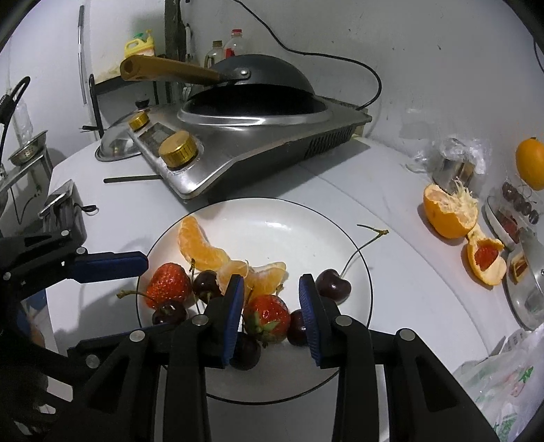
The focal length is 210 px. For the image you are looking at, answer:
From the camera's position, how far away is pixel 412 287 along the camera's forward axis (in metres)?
0.181

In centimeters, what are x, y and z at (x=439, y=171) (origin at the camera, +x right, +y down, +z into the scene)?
(33.6, -10.1, 32.4)

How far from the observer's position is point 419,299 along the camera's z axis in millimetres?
169

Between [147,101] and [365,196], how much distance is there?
570 mm

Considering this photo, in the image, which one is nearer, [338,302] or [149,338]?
[149,338]

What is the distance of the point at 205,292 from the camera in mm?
145

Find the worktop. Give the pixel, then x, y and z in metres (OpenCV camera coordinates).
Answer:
(396, 274), at (0.131, 0.056, 0.193)

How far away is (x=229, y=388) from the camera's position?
0.099 meters

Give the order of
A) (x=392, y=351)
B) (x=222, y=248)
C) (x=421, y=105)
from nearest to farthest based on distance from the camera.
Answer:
(x=392, y=351) < (x=222, y=248) < (x=421, y=105)

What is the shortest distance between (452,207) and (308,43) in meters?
0.536

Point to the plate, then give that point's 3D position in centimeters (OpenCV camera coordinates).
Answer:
[309,219], at (3.6, -0.2, 20.3)

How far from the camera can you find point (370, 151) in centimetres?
42.3

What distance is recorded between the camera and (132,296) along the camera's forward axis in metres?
0.162

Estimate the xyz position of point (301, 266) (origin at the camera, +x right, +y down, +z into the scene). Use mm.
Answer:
(27, 41, 189)

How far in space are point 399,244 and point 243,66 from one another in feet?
1.285

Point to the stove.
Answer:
(240, 149)

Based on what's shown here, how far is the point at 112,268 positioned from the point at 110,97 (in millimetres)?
1093

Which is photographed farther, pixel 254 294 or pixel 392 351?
pixel 254 294

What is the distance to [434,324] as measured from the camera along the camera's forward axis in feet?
0.482

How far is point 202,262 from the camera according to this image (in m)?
0.170
